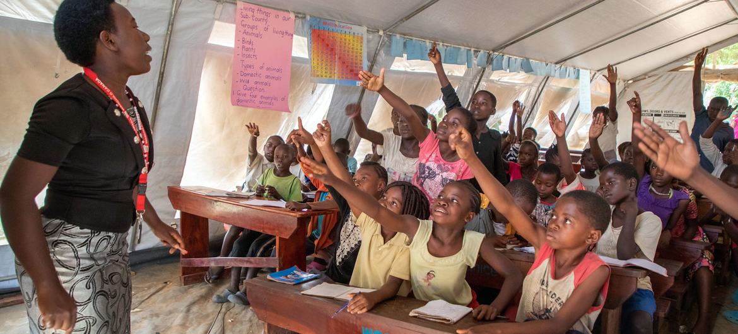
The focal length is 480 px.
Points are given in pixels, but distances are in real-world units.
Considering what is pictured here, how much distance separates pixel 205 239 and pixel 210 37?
1824mm

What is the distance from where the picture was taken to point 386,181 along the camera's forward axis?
300 cm

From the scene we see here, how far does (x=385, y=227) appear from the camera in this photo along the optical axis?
8.15 feet

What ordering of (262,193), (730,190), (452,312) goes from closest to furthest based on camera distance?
(730,190) → (452,312) → (262,193)

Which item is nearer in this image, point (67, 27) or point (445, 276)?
point (67, 27)

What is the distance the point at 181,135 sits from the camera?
4.17 metres

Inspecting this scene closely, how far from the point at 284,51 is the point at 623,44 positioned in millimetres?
4970

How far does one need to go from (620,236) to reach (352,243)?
1.52 m

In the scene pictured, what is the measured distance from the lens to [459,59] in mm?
5684

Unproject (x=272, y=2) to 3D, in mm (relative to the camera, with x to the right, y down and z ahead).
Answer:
(-816, -1385, 4035)

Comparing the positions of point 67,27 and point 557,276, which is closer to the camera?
point 67,27

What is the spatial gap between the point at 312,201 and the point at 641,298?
8.56 feet

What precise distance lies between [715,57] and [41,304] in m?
16.8

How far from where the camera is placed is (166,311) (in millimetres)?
3553

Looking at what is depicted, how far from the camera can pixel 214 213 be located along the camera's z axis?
12.1 ft

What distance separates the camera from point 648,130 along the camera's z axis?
1510 millimetres

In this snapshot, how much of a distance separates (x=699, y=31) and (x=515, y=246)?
554 cm

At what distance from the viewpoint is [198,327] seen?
3283 millimetres

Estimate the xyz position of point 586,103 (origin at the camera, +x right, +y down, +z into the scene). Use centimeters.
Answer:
(343, -100, 756)

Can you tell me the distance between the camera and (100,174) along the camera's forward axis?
1292 millimetres

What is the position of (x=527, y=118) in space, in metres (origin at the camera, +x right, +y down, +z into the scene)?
(2.54, -0.79, 7.70)

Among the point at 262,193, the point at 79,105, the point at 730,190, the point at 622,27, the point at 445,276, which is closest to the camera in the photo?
the point at 79,105

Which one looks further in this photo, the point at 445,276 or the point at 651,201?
the point at 651,201
